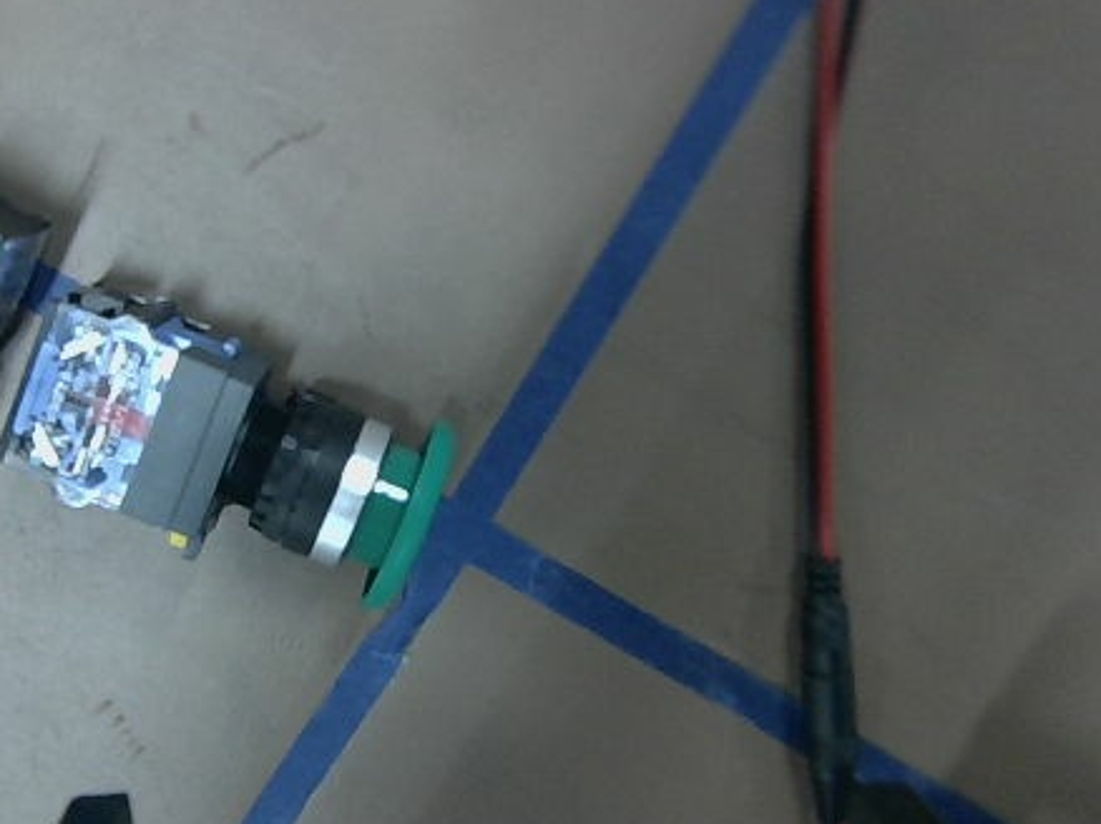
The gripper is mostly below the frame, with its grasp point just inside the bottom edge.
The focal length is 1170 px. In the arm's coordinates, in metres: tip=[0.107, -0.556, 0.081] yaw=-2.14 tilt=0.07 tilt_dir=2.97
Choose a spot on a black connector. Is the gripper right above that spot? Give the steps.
Black connector: at (825, 619)
Spot straight below the gripper: (439, 593)
Gap right in the picture ~ 0.080 m
Gap up in the picture ~ -0.007 m
Picture right, in the arm's axes = (cos(yaw), sin(yaw)) = (cos(-2.14), sin(-2.14)) = (-0.539, -0.842)
Picture up, in the arm's axes = (-sin(yaw), cos(yaw)) = (0.842, -0.539)
Move = gap right * picture right + gap up * picture up = 0.080 * (-0.539, -0.842) + (-0.007) * (0.842, -0.539) = (-0.049, -0.064) m
New position = tip + move = (0.107, -0.556) + (-0.049, -0.064) = (0.058, -0.620) m
Distance to move = sqrt((-0.049)**2 + (-0.064)**2) = 0.081 m
Lined up (within 0.02 m)? 0.081 >= 0.02, so no
